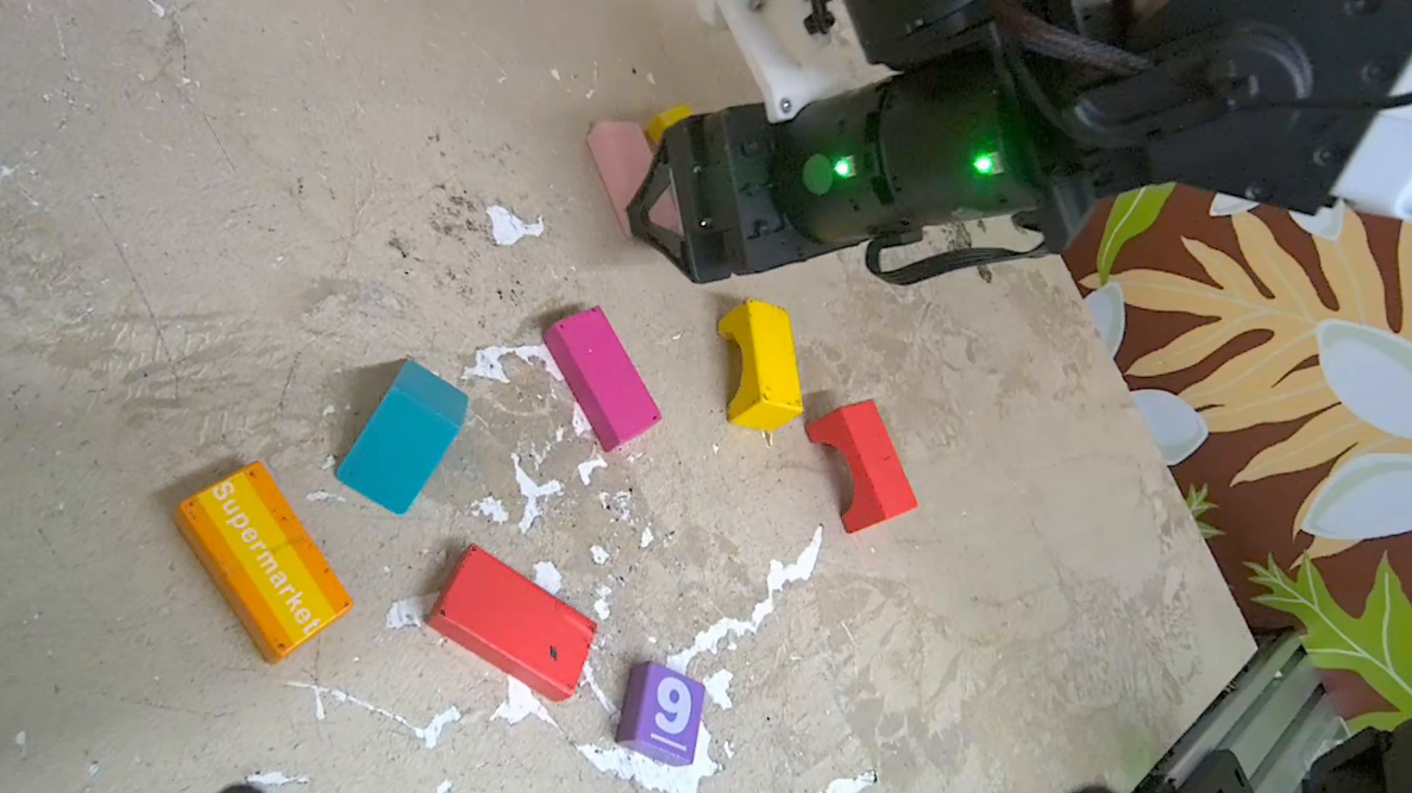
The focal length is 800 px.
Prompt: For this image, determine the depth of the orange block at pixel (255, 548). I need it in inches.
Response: 10.4 inches

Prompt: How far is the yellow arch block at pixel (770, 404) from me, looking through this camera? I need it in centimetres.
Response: 40.4 centimetres

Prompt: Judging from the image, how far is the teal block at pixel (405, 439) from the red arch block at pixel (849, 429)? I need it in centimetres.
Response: 23.4 centimetres

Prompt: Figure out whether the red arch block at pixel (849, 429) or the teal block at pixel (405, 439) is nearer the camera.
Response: the teal block

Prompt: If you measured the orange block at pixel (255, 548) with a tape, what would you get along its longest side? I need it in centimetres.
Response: 5.7 centimetres

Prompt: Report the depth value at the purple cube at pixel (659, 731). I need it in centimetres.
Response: 31.8 centimetres

